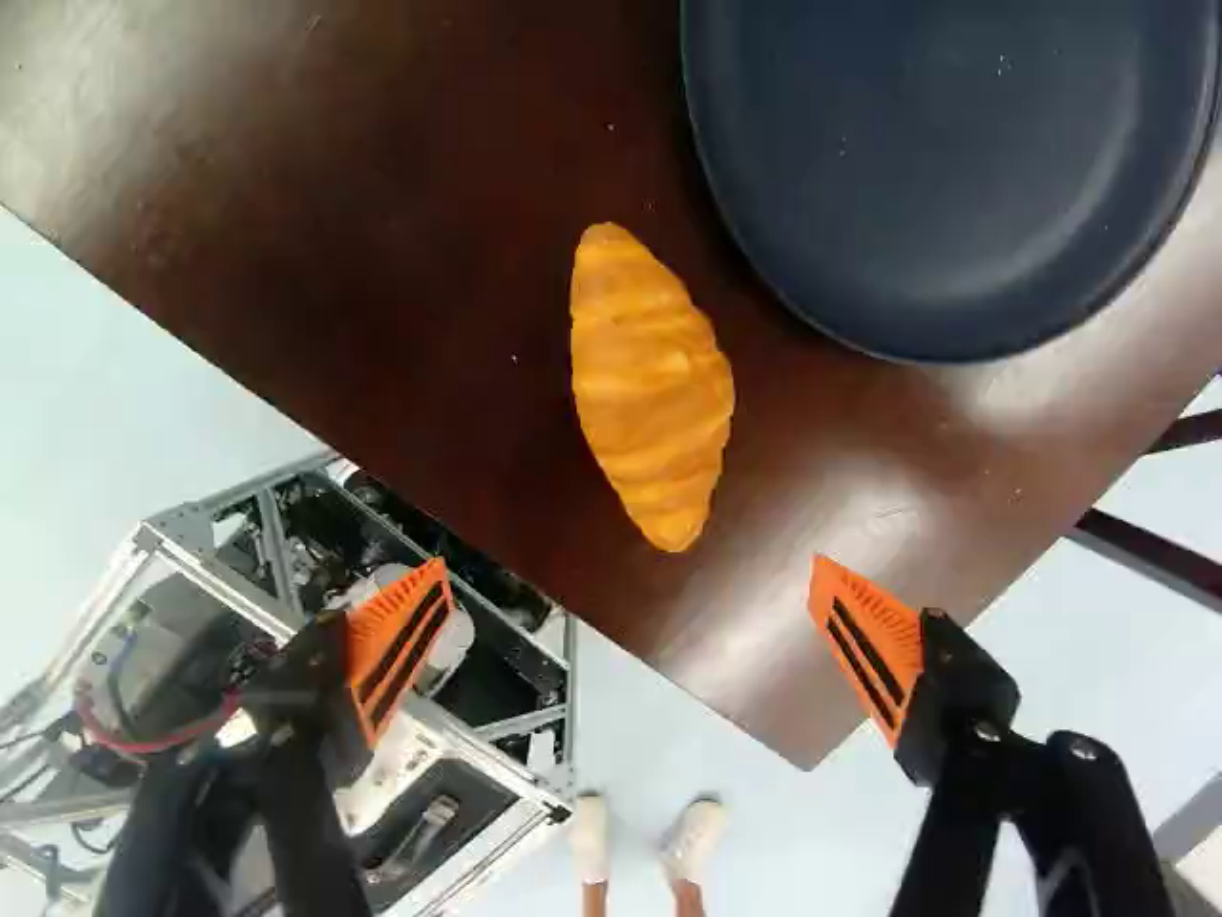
less depth (the round dark-blue plate vs the whole croissant) = whole croissant
the whole croissant longest dimension (mm) = 132
Distance (the round dark-blue plate, the whole croissant) (mm) = 181
grip width for the whole croissant (mm) = 68
